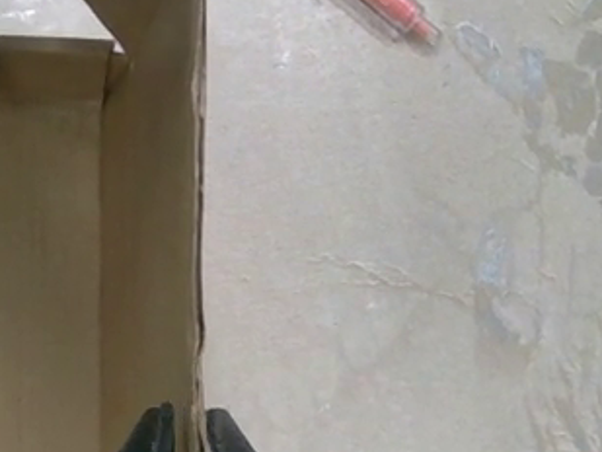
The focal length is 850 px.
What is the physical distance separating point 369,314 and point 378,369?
0.019m

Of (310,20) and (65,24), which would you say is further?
(310,20)

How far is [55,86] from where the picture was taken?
26.8cm

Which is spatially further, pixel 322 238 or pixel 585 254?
pixel 585 254

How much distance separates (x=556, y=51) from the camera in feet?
1.097

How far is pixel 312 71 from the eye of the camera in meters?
0.309

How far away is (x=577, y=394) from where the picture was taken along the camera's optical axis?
0.322m

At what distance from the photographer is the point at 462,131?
321 millimetres

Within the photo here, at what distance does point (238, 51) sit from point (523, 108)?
109 millimetres

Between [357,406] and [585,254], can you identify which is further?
[585,254]

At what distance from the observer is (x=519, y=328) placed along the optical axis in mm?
319

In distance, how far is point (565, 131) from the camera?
332 millimetres

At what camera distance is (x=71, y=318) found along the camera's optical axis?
0.273m

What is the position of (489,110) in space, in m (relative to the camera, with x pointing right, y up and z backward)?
(0.069, 0.043, -0.325)

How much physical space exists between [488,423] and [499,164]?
9.4cm

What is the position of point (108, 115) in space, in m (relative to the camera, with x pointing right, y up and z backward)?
(-0.063, 0.036, -0.271)

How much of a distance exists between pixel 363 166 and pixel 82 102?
10.2cm

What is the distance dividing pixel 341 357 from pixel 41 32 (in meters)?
0.154

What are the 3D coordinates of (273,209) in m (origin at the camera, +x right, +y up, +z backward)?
(-0.011, 0.006, -0.300)

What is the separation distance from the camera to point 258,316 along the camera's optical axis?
29.5 centimetres

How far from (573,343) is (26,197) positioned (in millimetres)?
204
